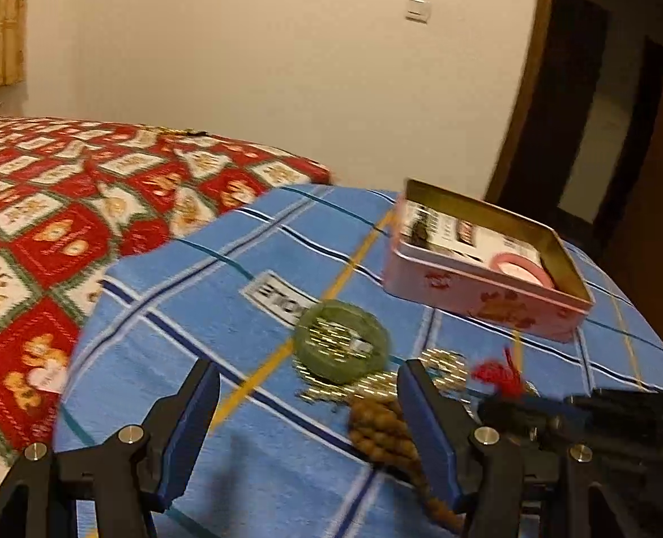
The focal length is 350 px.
point (408, 26) distance from lens = 1.080 m
point (184, 244) range from camera = 0.250 m
point (500, 428) depth from viewpoint = 0.150 m
measured distance point (244, 408) to point (184, 244) = 0.143 m
point (244, 408) depth value = 0.163 m
